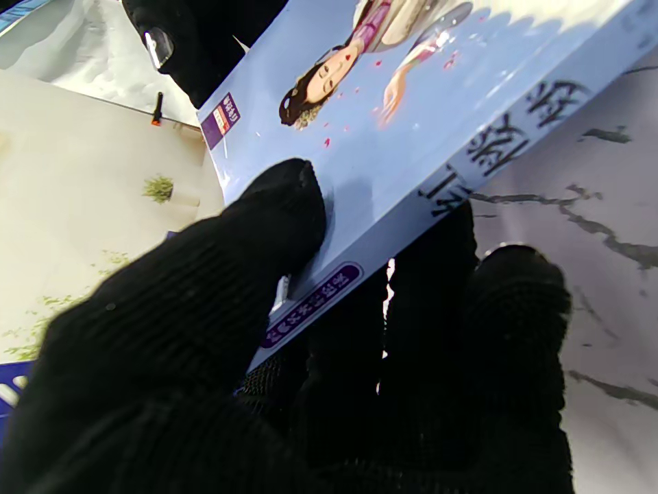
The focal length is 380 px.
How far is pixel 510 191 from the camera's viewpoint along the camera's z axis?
0.143 m

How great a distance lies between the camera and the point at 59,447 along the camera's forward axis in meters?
0.049

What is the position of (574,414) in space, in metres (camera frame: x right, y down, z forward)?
(0.072, 0.049, 0.105)

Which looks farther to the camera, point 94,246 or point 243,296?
point 94,246

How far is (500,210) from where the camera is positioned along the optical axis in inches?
5.73

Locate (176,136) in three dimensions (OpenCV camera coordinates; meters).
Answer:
(-0.427, -0.307, 1.071)

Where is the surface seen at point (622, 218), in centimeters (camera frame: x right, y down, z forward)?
(8.3, -0.8, 10.3)

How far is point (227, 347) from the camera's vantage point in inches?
2.54

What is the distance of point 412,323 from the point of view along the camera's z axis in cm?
10.3

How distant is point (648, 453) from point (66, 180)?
1.005m

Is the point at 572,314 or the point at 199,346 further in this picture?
the point at 572,314

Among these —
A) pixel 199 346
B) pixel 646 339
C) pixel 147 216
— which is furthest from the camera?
pixel 147 216

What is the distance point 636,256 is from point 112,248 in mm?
844

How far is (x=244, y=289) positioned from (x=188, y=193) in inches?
37.60

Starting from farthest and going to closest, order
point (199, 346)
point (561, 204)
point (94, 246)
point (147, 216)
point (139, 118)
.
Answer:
point (139, 118), point (147, 216), point (94, 246), point (561, 204), point (199, 346)

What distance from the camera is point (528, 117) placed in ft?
0.261

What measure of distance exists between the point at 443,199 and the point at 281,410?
0.074 m

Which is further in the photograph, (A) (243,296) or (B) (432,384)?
(B) (432,384)

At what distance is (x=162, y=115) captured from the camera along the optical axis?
1.102m

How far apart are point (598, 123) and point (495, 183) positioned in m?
0.041

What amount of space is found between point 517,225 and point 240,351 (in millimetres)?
113

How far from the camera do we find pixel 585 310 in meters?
0.108

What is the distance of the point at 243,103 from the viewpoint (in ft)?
0.587
